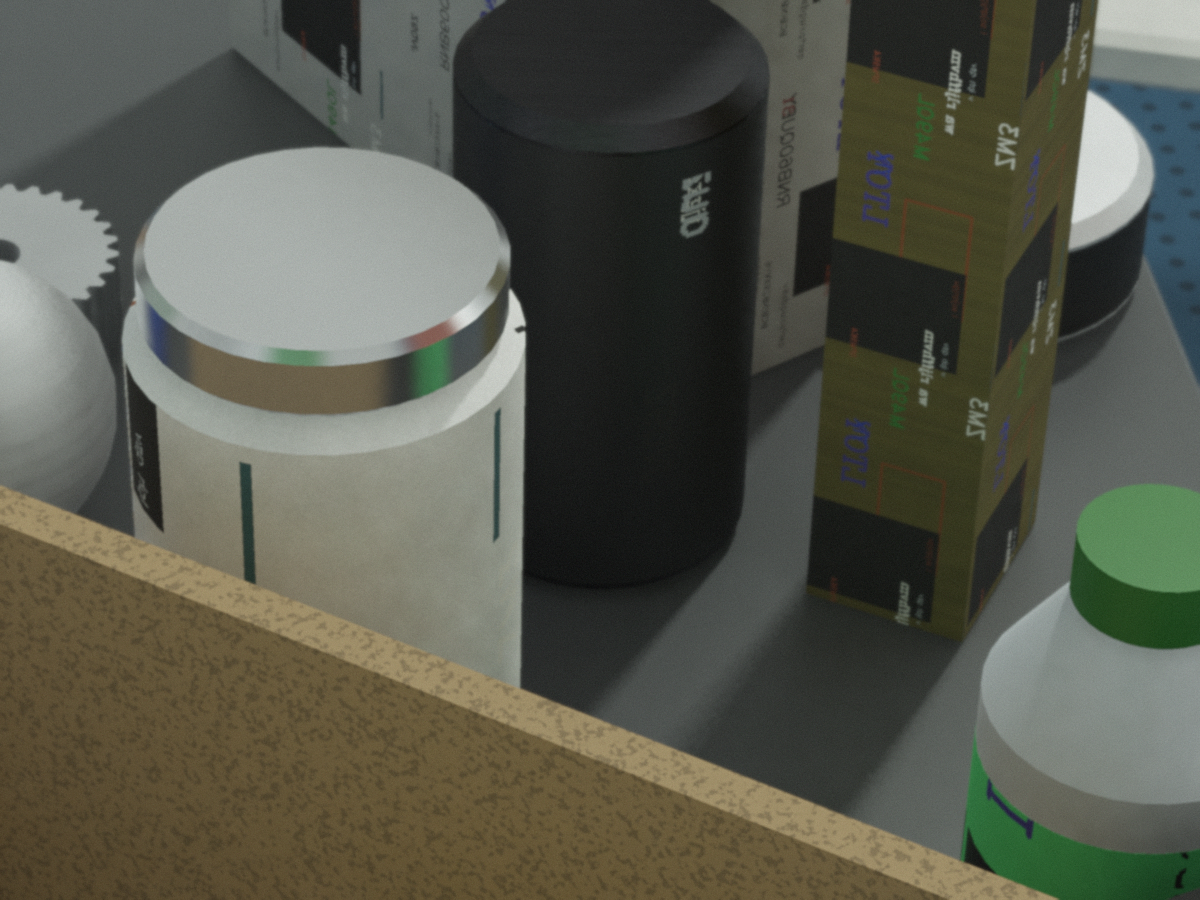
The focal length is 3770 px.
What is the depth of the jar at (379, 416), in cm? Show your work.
True size ~ 7.5 cm
Edges: (127, 413), (523, 419)
Size in the image = sqrt((523 - 127)**2 + (419 - 413)**2) = 396 px
Depth = focal length * true size / size in the image = 3770 * 7.5 / 396 = 71.4 cm
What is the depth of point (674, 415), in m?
0.803
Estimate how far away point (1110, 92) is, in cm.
266.5
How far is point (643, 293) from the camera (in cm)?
78.0
